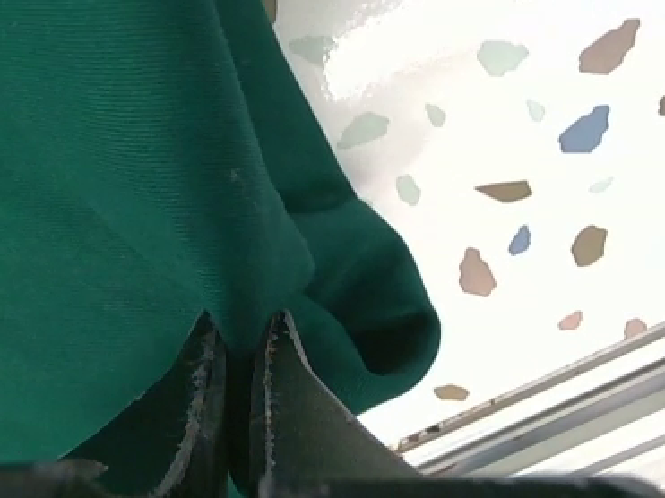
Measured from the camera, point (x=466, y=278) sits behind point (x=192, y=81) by 13.2 centimeters.
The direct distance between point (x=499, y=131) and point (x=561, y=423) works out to 13.0 centimeters.
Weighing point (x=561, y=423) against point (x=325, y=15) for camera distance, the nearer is point (x=325, y=15).
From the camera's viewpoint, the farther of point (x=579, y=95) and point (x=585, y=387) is point (x=585, y=387).
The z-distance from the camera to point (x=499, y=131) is 22.2 centimeters.
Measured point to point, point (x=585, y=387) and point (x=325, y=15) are 17.4 centimeters apart.
